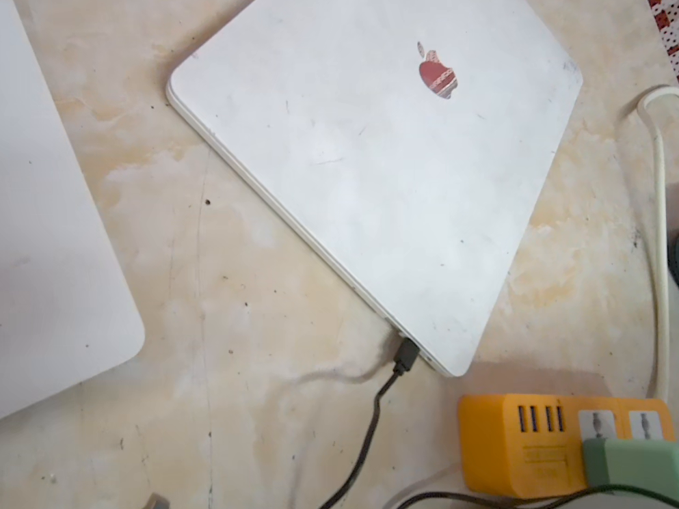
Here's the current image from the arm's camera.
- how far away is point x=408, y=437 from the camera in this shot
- 24.7 cm.
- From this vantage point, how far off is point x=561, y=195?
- 39.0 cm.
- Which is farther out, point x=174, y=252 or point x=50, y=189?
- Point x=174, y=252.
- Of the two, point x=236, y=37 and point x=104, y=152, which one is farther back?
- Point x=236, y=37.
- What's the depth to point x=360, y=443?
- 23.0 cm.
